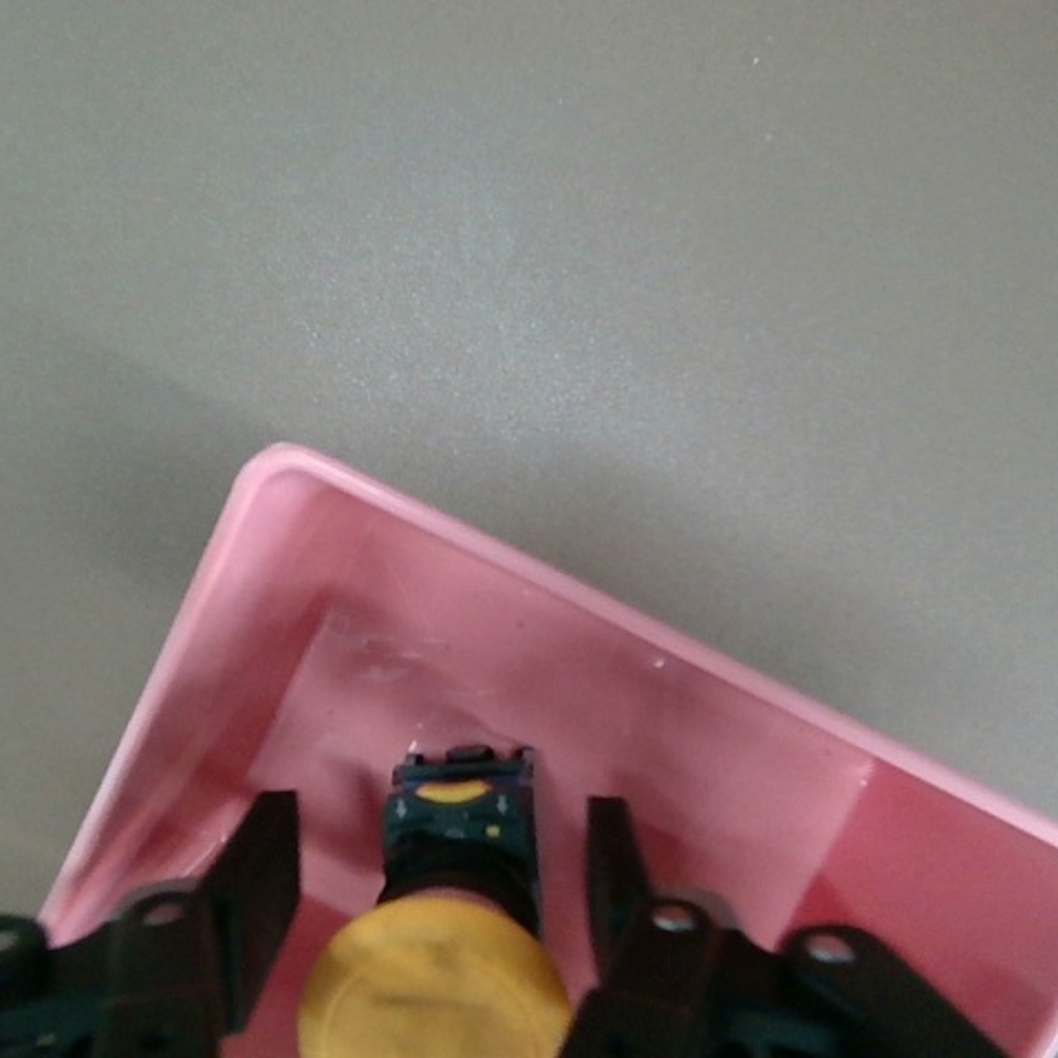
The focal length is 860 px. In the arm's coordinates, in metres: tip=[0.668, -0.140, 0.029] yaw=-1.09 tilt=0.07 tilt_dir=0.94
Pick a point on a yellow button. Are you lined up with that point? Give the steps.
Yellow button: pixel (433, 975)
Spot straight below the gripper: (447, 842)
Error right in the image ≈ 0.003 m
Error up in the image ≈ 0.003 m
Image right, in the arm's axes = (cos(yaw), sin(yaw)) = (cos(-1.09), sin(-1.09)) = (0.462, -0.887)
Image up, in the arm's axes = (-sin(yaw), cos(yaw)) = (0.887, 0.462)
Move = error right * image right + error up * image up = 0.003 * (0.462, -0.887) + 0.003 * (0.887, 0.462) = (0.004, -0.001) m
New position = tip + move = (0.668, -0.140) + (0.004, -0.001) = (0.672, -0.141) m
Length of the move = sqrt(0.004^2 + (-0.001)^2) = 0.004 m
Lined up (within 0.02 m)? 0.004 < 0.02, so yes
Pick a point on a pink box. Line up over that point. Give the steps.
Pink box: pixel (353, 629)
Spot straight below the gripper: (447, 842)
Error right in the image ≈ -0.024 m
Error up in the image ≈ 0.037 m
Image right, in the arm's axes = (cos(yaw), sin(yaw)) = (cos(-1.09), sin(-1.09)) = (0.462, -0.887)
Image up, in the arm's axes = (-sin(yaw), cos(yaw)) = (0.887, 0.462)
Move = error right * image right + error up * image up = -0.024 * (0.462, -0.887) + 0.037 * (0.887, 0.462) = (0.022, 0.038) m
New position = tip + move = (0.668, -0.140) + (0.022, 0.038) = (0.690, -0.102) m
Length of the move = sqrt(0.022^2 + 0.038^2) = 0.044 m
Lined up already (within 0.02 m)? 0.044 >= 0.02, so no
